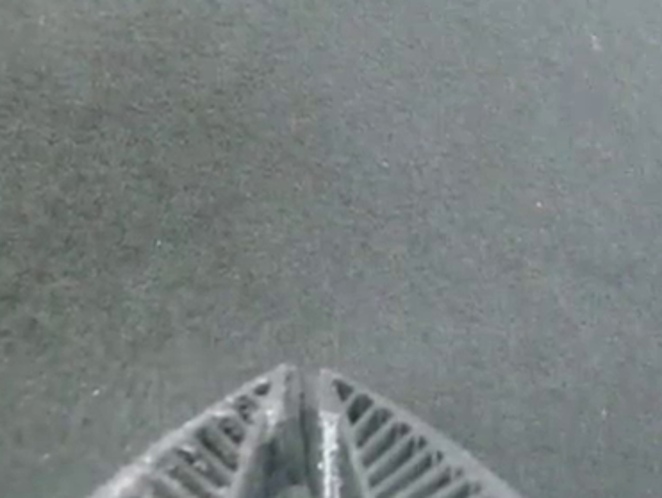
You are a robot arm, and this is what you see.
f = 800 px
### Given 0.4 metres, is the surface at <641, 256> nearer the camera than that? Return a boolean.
true

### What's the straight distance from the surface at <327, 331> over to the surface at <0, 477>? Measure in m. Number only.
0.079

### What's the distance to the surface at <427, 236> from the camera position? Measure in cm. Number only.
23.1

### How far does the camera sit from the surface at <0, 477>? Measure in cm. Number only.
16.5

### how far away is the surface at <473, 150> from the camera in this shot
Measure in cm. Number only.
25.4

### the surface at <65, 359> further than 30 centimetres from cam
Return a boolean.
false

